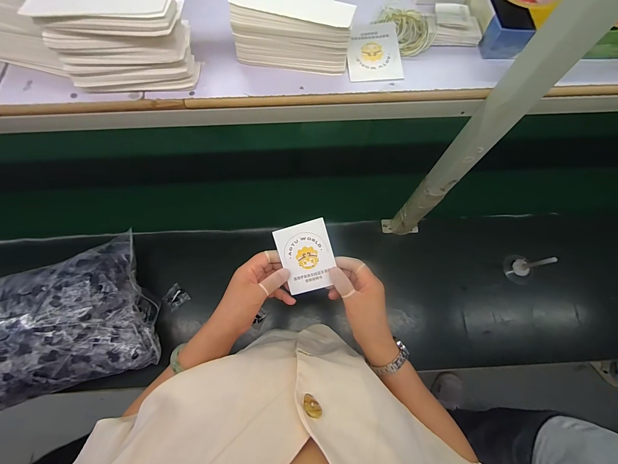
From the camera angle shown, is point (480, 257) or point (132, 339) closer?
point (132, 339)

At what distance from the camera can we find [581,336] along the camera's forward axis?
2.178ft

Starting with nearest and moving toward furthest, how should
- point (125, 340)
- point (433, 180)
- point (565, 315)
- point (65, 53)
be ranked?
point (65, 53) → point (433, 180) → point (125, 340) → point (565, 315)

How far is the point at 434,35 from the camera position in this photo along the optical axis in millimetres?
377

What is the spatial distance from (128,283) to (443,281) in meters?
0.803

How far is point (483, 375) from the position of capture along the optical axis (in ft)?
3.572

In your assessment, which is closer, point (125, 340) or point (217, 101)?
point (217, 101)

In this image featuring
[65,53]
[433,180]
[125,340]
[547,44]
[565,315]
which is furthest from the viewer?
[565,315]

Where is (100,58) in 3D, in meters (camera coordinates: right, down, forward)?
(-0.248, -0.206, 0.329)

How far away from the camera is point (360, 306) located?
0.362m

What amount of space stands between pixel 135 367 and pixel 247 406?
1.570 feet

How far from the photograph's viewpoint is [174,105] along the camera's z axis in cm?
36.6

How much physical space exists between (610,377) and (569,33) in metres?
1.646

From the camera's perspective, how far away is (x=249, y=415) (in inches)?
9.95

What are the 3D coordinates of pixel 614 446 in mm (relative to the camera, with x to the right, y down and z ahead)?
(533, 375, 483)

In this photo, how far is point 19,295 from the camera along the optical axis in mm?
559

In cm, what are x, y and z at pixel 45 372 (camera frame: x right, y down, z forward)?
(-52.4, 27.9, 55.0)

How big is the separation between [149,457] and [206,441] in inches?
1.62

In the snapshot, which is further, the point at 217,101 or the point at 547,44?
the point at 217,101

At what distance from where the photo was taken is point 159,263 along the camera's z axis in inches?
30.92

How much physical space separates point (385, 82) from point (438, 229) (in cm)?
52.9

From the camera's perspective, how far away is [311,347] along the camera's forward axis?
42.4 cm

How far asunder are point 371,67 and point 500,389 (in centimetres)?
120.3
